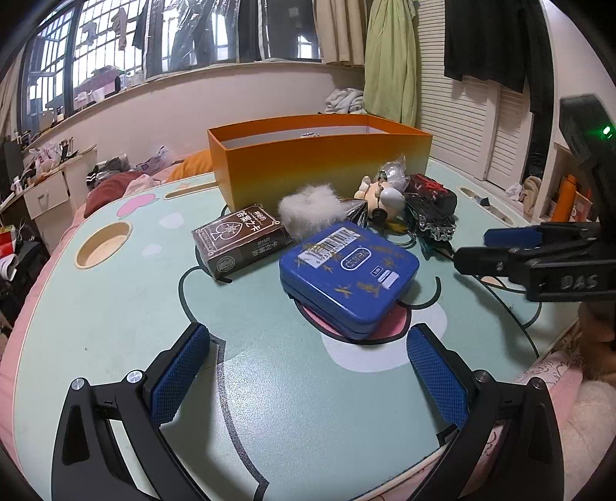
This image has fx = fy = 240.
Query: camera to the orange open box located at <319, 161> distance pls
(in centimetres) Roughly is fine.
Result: About 18 centimetres from the camera.
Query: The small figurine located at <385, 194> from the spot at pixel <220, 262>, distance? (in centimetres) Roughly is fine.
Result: Around 13 centimetres, point to point.
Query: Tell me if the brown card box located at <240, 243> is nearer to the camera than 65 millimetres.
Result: No.
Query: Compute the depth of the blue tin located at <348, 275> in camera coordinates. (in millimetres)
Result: Its depth is about 122 millimetres.
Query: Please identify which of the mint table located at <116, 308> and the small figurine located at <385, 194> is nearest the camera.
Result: It looks like the mint table is nearer.
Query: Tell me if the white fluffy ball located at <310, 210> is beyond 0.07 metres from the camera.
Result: Yes.
